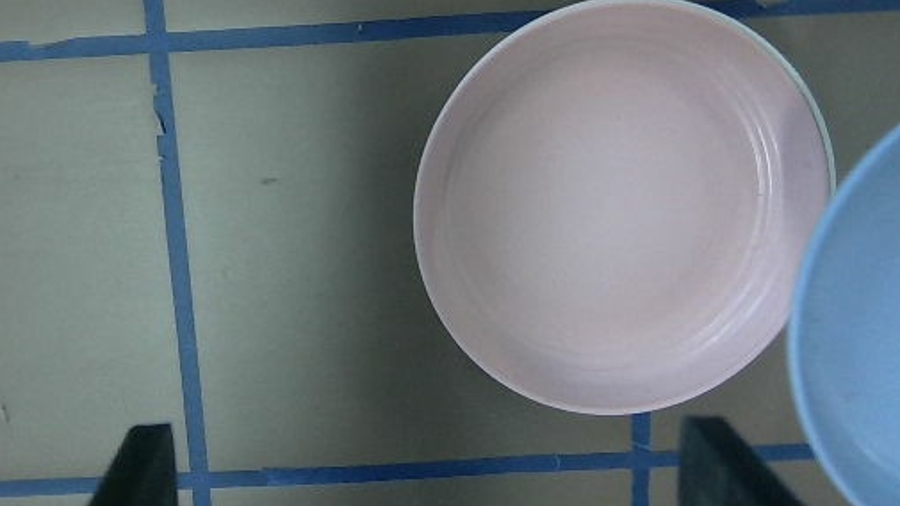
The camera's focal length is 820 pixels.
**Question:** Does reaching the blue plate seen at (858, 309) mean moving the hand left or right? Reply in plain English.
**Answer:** Relative to the gripper, the blue plate seen at (858, 309) is on the right.

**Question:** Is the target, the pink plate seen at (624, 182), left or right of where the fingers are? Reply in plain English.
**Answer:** Relative to my fingers, the pink plate seen at (624, 182) is on my right.

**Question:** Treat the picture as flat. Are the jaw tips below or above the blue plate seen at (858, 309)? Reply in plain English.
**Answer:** In the picture, the jaw tips are below the blue plate seen at (858, 309).

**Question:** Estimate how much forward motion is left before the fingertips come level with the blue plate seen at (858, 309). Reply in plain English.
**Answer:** The fingertips would draw even with the blue plate seen at (858, 309) after a forward move of 8.3 inches.

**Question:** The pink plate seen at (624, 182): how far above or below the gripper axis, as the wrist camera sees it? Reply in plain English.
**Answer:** The vertical component of the pink plate seen at (624, 182)'s offset from the gripper axis, in the wrist image, is 0.3 inches up.

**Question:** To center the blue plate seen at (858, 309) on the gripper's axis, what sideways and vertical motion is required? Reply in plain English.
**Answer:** The alignment correction needed for the blue plate seen at (858, 309) in the gripper frame is 8.5 inches right and 1.6 inches down.

